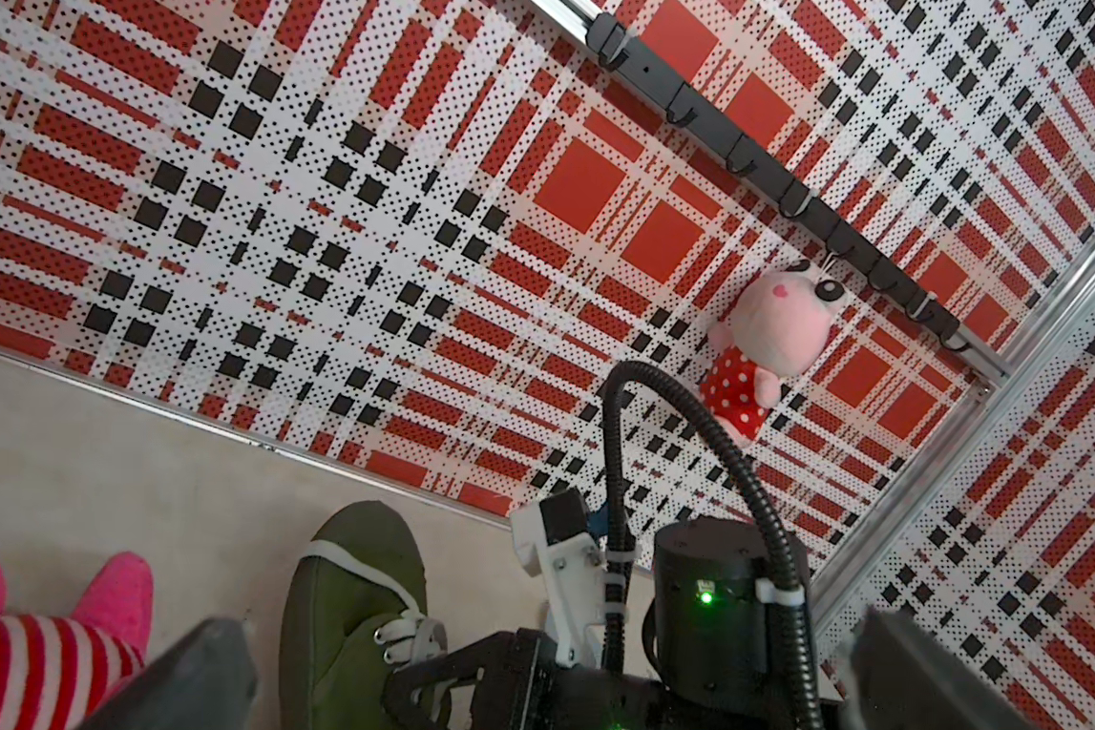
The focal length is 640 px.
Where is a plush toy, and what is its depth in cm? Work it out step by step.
Location: (771, 337)
Endpoints: (727, 317), (800, 372)
Size in pixels = √((800 - 727)² + (372 - 317)²) = 91 px
True size ≈ 8.9 cm
Depth = focal length × true size / size in pixels = 640 × 8.9 / 91 = 62.6 cm
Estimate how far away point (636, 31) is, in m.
0.564
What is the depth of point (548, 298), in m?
0.665
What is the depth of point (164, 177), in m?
0.507
